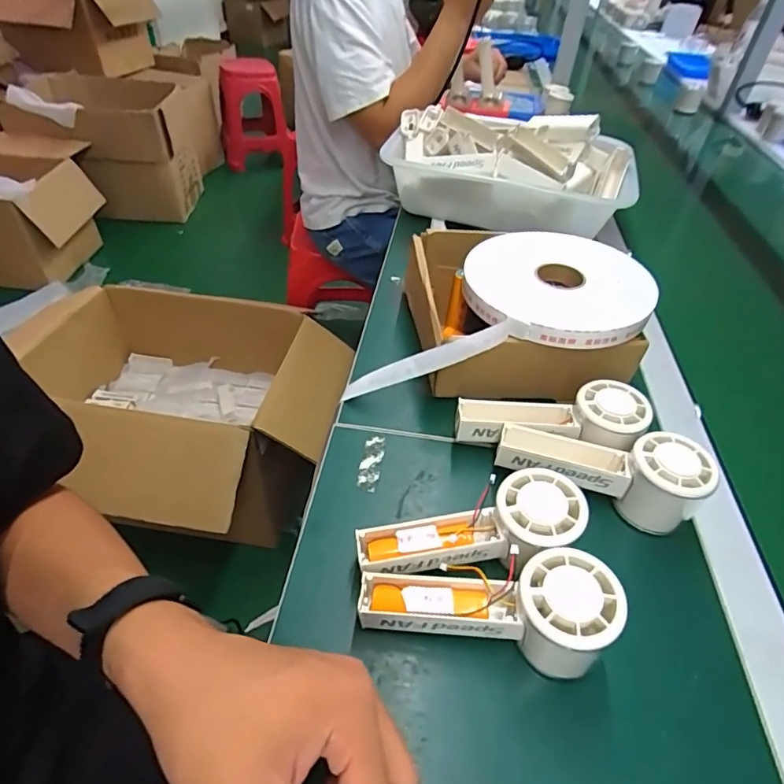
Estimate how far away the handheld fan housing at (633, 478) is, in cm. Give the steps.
Edge pixels: (507, 424), (697, 511)
Physical size ≈ 16.0 cm
Apparent size = √((697 - 507)² + (511 - 424)²) = 209 px
Focal length ≈ 500 px
Distance = focal length · physical size / apparent size = 500 · 16.0 / 209 = 38.3 cm
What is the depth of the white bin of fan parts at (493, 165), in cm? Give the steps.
Edge pixels: (381, 158), (636, 171)
Physical size ≈ 37.5 cm
Apparent size = √((636 - 381)² + (171 - 158)²) = 255 px
Distance = focal length · physical size / apparent size = 500 · 37.5 / 255 = 73.5 cm
